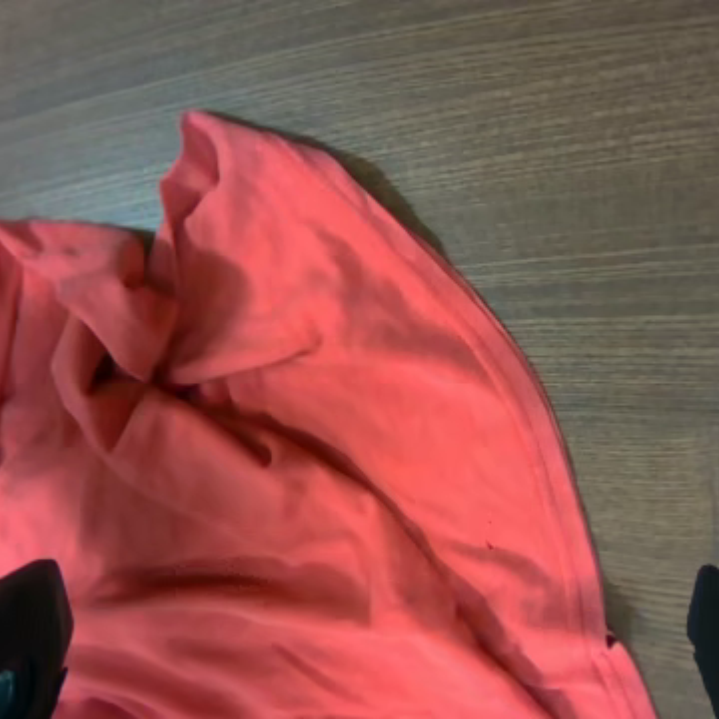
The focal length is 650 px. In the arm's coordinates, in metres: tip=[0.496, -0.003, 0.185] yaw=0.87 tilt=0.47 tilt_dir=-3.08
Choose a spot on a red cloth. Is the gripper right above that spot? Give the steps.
Red cloth: at (224, 416)
Where the gripper would land: (546, 400)
Offset right in the picture ≈ -0.163 m
Offset up in the picture ≈ -0.019 m
Picture right, in the arm's axes = (cos(yaw), sin(yaw)) = (cos(0.87), sin(0.87)) = (0.645, 0.764)
Picture up, in the arm's axes = (-sin(yaw), cos(yaw)) = (-0.764, 0.645)
Move = offset right × picture right + offset up × picture up = -0.163 × (0.645, 0.764) + (-0.019) × (-0.764, 0.645) = (-0.091, -0.137) m
Goal = tip + move = (0.496, -0.003) + (-0.091, -0.137) = (0.405, -0.140) m
Distance to move = √((-0.091)² + (-0.137)²) = 0.164 m
Lined up (within 0.02 m)? 0.164 ≥ 0.02, so no
